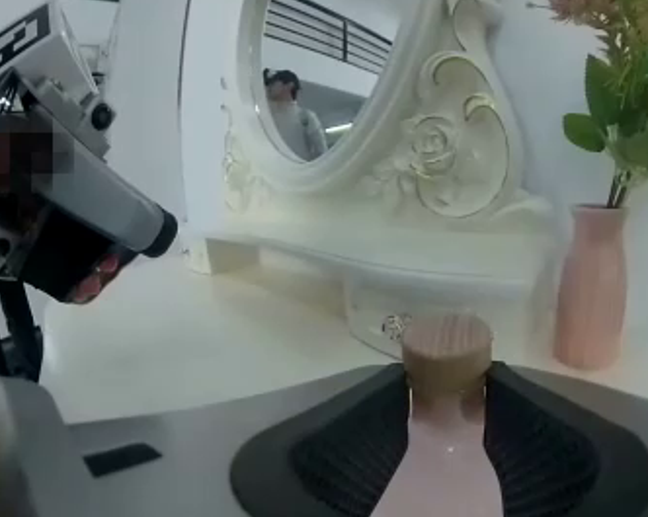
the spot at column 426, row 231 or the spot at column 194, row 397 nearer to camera the spot at column 194, row 397
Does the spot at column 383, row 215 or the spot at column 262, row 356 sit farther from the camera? the spot at column 383, row 215
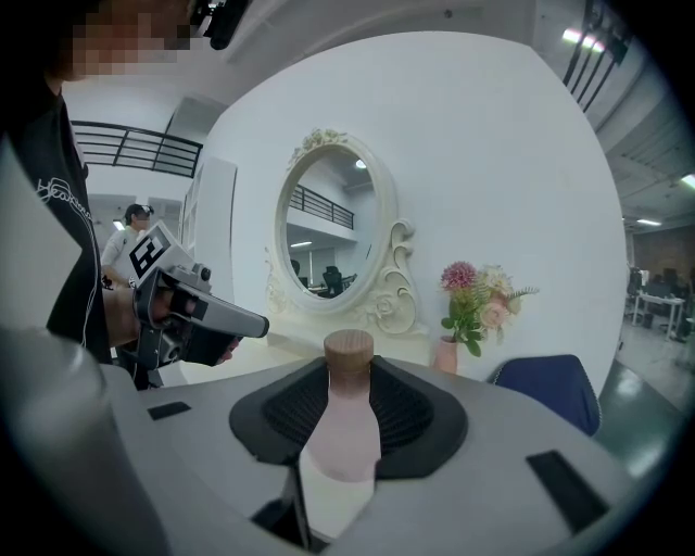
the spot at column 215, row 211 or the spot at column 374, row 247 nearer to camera the spot at column 374, row 247
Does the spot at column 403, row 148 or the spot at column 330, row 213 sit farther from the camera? the spot at column 330, row 213
